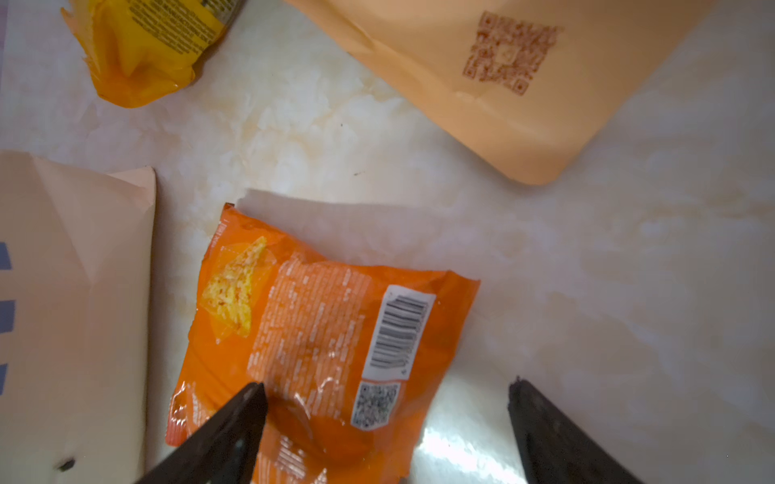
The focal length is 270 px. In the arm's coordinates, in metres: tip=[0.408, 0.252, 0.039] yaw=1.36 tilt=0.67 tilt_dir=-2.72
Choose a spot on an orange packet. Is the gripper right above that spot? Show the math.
Orange packet: at (345, 336)
Going straight down, the gripper lands at: (382, 398)
Error right in the image ~ -0.008 m
Error up in the image ~ 0.022 m
Image right, in the arm's axes = (cos(yaw), sin(yaw)) = (cos(1.36), sin(1.36)) = (0.209, 0.978)
Image up, in the arm's axes = (-sin(yaw), cos(yaw)) = (-0.978, 0.209)
Move = error right * image right + error up * image up = -0.008 * (0.209, 0.978) + 0.022 * (-0.978, 0.209) = (-0.023, -0.003) m
New position = tip + move = (0.408, 0.252) + (-0.023, -0.003) = (0.385, 0.249) m
Length of the move = sqrt((-0.023)**2 + (-0.003)**2) = 0.023 m
Lined up (within 0.02 m)? 0.023 >= 0.02, so no
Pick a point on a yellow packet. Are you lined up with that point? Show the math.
Yellow packet: at (143, 41)
Going straight down, the gripper lands at: (382, 398)
Error right in the image ~ -0.132 m
Error up in the image ~ 0.155 m
Image right, in the arm's axes = (cos(yaw), sin(yaw)) = (cos(1.36), sin(1.36)) = (0.209, 0.978)
Image up, in the arm's axes = (-sin(yaw), cos(yaw)) = (-0.978, 0.209)
Move = error right * image right + error up * image up = -0.132 * (0.209, 0.978) + 0.155 * (-0.978, 0.209) = (-0.179, -0.097) m
New position = tip + move = (0.408, 0.252) + (-0.179, -0.097) = (0.229, 0.155) m
Length of the move = sqrt((-0.179)**2 + (-0.097)**2) = 0.204 m
Lined up (within 0.02 m)? 0.204 >= 0.02, so no
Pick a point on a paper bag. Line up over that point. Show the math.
Paper bag: at (76, 217)
Going straight down, the gripper lands at: (382, 398)
Error right in the image ~ -0.165 m
Error up in the image ~ 0.067 m
Image right, in the arm's axes = (cos(yaw), sin(yaw)) = (cos(1.36), sin(1.36)) = (0.209, 0.978)
Image up, in the arm's axes = (-sin(yaw), cos(yaw)) = (-0.978, 0.209)
Move = error right * image right + error up * image up = -0.165 * (0.209, 0.978) + 0.067 * (-0.978, 0.209) = (-0.100, -0.147) m
New position = tip + move = (0.408, 0.252) + (-0.100, -0.147) = (0.308, 0.105) m
Length of the move = sqrt((-0.100)**2 + (-0.147)**2) = 0.178 m
Lined up to begin with (within 0.02 m)? 0.178 >= 0.02, so no
